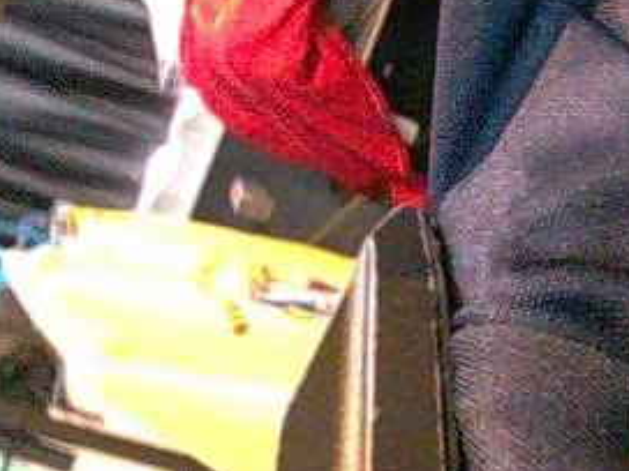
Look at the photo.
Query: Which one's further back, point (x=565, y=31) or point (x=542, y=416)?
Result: point (x=565, y=31)
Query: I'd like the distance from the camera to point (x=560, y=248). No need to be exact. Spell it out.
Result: eighty-two millimetres
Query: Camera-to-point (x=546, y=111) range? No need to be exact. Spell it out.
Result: ninety-two millimetres
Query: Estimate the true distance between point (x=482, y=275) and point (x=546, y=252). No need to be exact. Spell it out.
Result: seven millimetres
